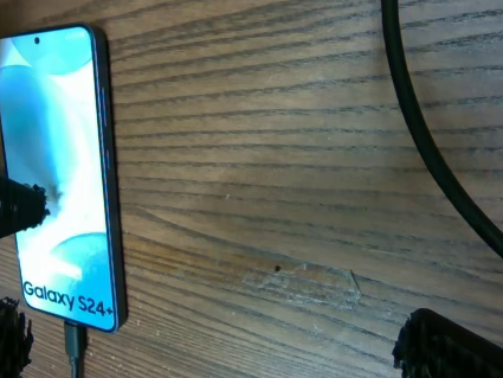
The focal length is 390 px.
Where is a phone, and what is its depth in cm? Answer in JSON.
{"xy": [51, 59], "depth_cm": 18.5}
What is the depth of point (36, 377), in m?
0.256
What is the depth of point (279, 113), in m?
0.153
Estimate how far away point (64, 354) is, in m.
0.239
